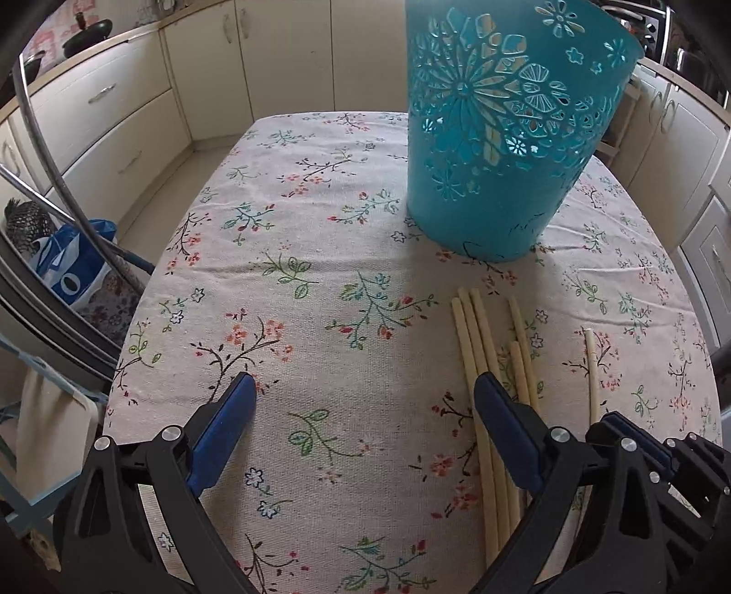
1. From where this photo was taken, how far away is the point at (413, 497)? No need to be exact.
about 9cm
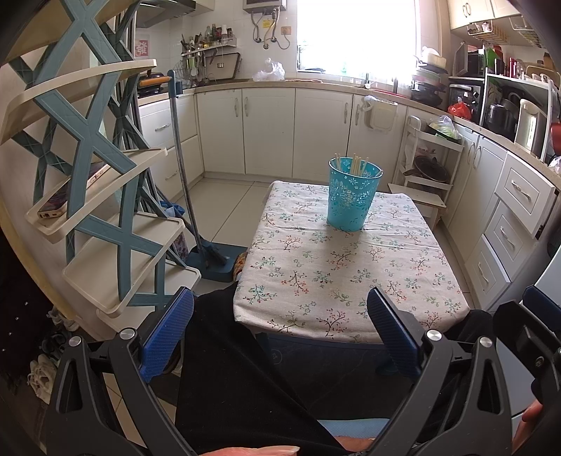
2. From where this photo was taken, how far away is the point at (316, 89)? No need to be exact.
about 117cm
